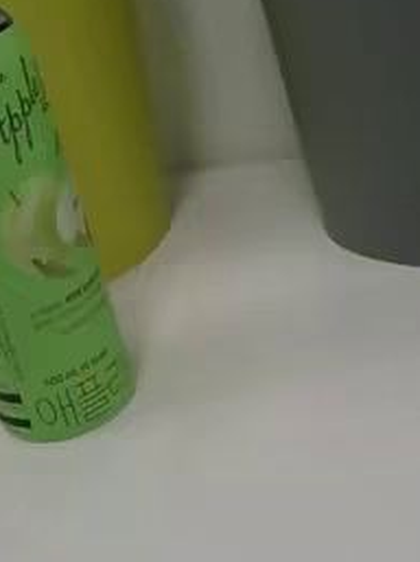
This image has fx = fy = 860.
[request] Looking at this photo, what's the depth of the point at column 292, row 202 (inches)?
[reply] Around 20.3 inches.
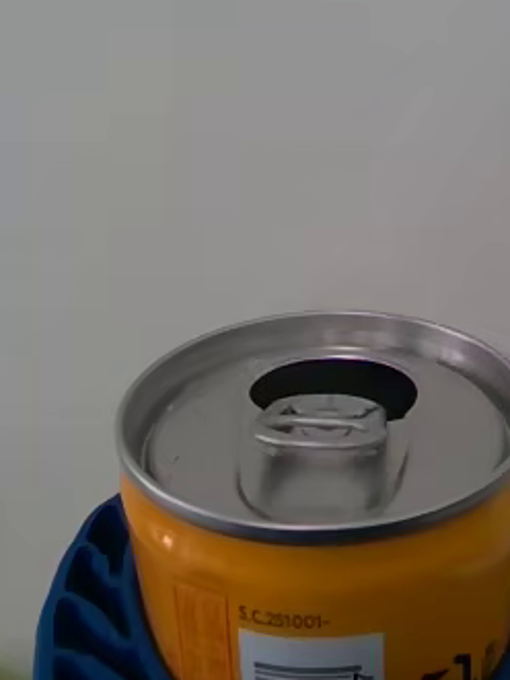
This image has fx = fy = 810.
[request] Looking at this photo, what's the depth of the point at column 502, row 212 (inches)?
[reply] Around 6.6 inches.
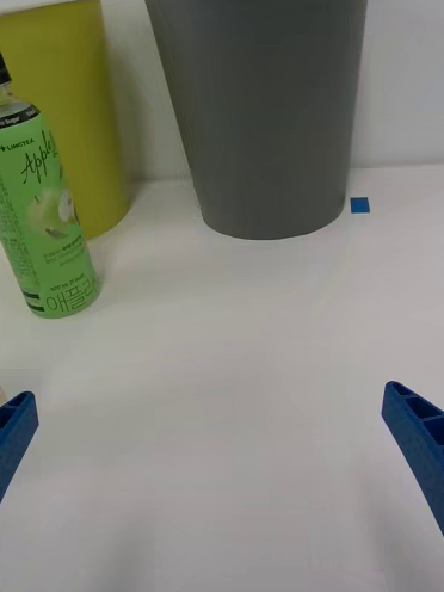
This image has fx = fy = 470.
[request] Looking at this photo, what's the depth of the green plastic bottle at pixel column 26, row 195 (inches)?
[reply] Around 12.9 inches.
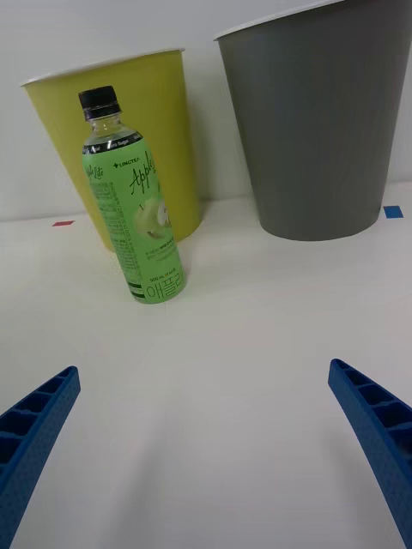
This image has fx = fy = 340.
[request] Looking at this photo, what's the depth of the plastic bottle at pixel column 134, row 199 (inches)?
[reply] Around 11.8 inches.
